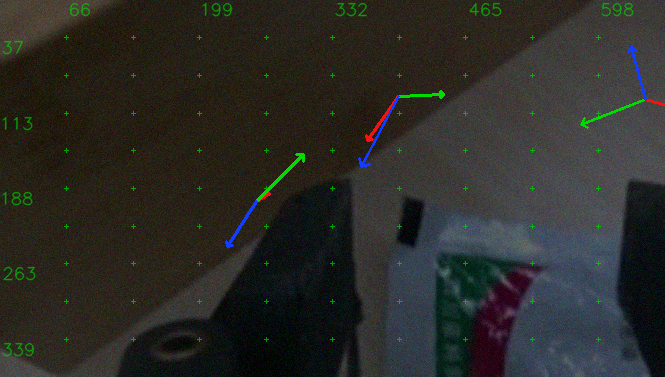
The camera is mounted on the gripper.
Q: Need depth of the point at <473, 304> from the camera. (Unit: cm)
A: 12.9 centimetres
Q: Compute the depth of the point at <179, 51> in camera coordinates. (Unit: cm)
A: 10.8 centimetres
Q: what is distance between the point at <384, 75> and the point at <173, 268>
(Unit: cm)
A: 6.2 centimetres
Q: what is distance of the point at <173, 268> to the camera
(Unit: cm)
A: 14.5 centimetres
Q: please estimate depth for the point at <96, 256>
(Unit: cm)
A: 12.8 centimetres
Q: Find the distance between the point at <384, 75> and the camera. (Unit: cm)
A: 14.5 centimetres
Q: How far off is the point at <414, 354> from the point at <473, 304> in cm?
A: 1.6 centimetres
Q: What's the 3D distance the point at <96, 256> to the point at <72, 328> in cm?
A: 2.0 centimetres
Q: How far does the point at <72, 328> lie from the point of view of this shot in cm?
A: 13.8 centimetres
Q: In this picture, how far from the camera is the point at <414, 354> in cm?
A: 13.1 centimetres
